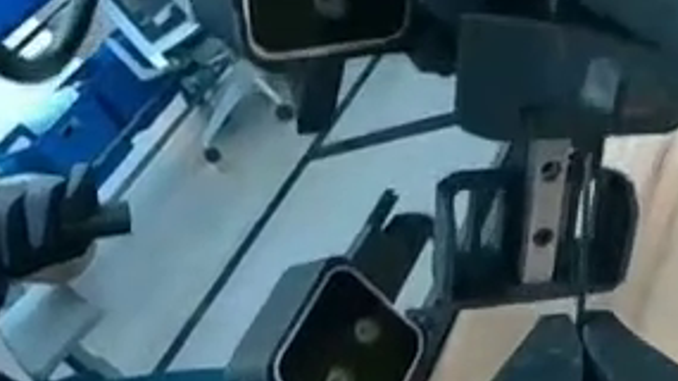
the surface at (562, 60) camera depth: 14.6 centimetres
range to the surface at (446, 277): 21.6 centimetres
z offset the surface at (115, 70) from the surface at (348, 377): 337.7 centimetres
the surface at (74, 367) z-depth: 104.3 centimetres
the surface at (446, 277) distance from the surface at (260, 141): 284.6 centimetres
deeper of the surface at (260, 141) and the surface at (669, 184): the surface at (260, 141)
3D dist the surface at (669, 184) to the surface at (348, 377): 11.8 centimetres
the surface at (115, 70) to the surface at (562, 60) dist: 363.0 centimetres
